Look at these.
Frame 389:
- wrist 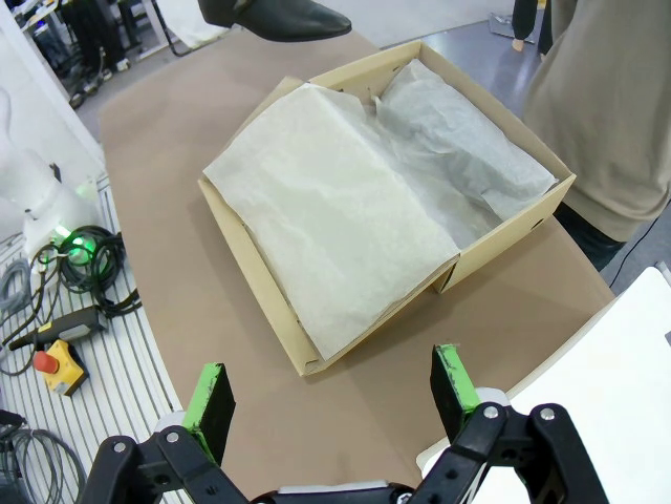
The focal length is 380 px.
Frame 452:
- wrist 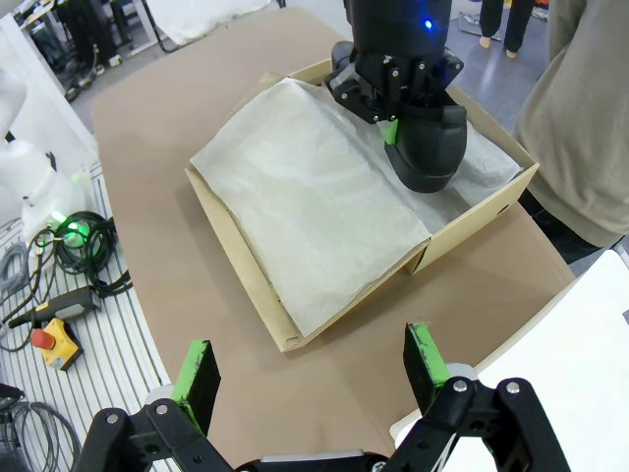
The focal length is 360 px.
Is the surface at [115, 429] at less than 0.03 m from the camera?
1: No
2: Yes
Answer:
1
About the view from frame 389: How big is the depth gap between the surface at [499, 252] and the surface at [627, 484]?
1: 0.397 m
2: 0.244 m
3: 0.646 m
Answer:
2
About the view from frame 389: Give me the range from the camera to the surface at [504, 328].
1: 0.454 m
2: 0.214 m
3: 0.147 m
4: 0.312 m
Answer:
1
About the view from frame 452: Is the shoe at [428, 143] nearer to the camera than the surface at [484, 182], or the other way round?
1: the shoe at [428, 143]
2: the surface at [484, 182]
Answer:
1
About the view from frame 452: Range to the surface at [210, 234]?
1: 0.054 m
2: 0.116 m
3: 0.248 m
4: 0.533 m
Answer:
4
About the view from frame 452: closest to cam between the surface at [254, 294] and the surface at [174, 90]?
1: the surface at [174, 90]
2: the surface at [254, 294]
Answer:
2
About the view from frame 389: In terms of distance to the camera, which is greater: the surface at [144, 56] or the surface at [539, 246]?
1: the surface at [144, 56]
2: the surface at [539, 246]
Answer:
1
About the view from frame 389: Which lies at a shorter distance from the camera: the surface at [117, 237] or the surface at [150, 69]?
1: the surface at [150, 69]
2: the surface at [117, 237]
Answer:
2
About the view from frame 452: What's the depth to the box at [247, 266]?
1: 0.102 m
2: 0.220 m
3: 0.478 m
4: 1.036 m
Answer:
3
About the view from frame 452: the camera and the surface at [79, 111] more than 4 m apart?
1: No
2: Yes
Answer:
1
